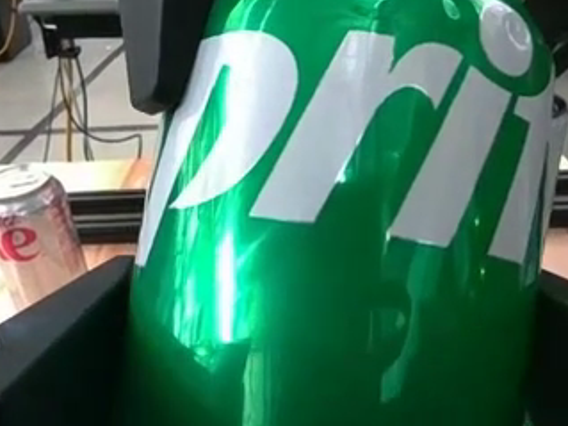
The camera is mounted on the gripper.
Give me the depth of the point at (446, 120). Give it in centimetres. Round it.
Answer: About 8 centimetres.
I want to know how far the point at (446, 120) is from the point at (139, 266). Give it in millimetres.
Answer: 48 millimetres or so.
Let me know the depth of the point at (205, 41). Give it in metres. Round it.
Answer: Its depth is about 0.08 metres.
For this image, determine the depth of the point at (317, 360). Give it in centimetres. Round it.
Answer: It's roughly 7 centimetres from the lens.
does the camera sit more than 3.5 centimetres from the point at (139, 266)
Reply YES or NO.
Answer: YES.
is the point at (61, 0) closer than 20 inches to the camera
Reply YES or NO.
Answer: NO.
